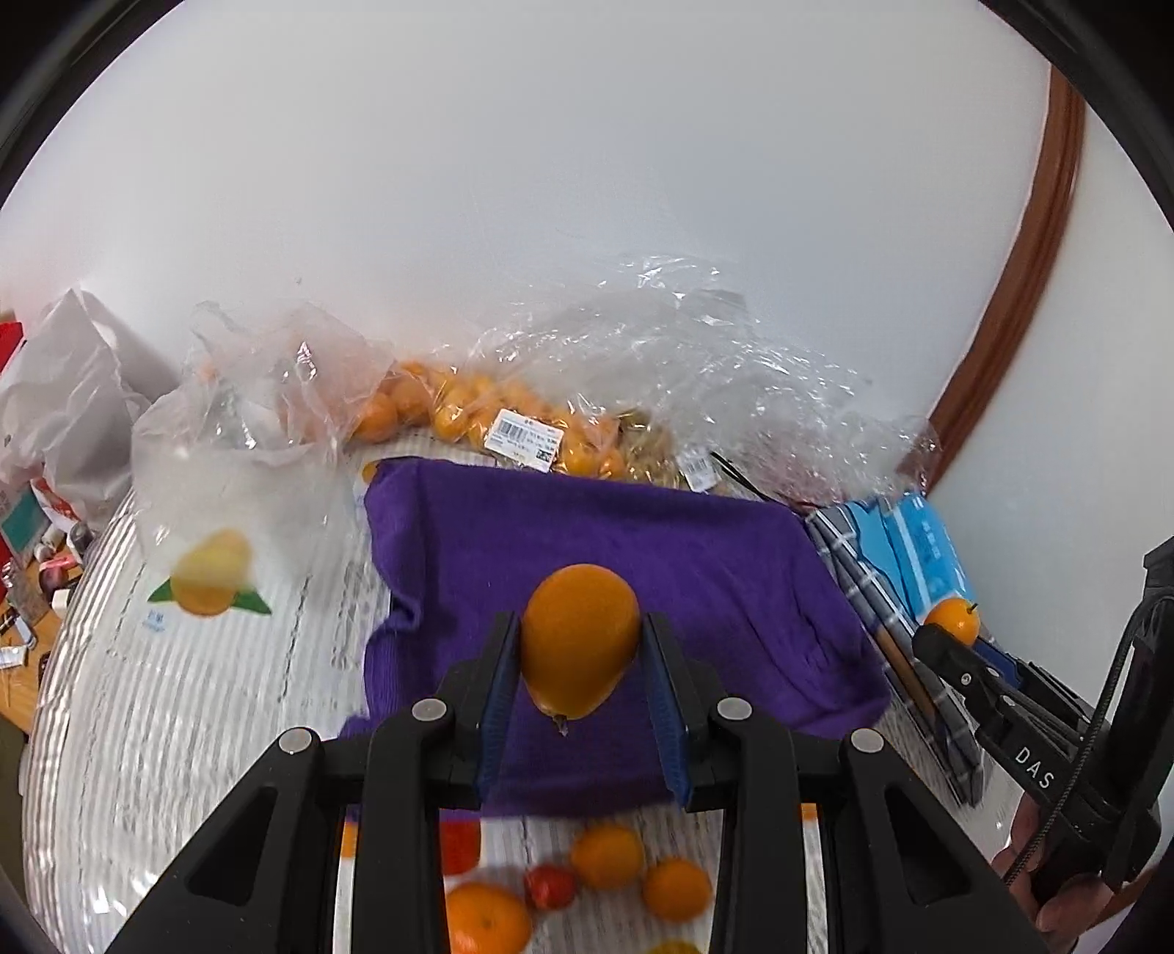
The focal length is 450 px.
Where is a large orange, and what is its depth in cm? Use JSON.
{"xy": [580, 621], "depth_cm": 10.9}
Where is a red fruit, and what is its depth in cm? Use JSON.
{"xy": [552, 886], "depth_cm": 14.3}
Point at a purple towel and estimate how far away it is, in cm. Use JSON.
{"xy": [462, 541], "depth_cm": 28.6}
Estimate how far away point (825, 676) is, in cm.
28.9
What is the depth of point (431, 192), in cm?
30.0
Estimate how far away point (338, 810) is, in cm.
6.0
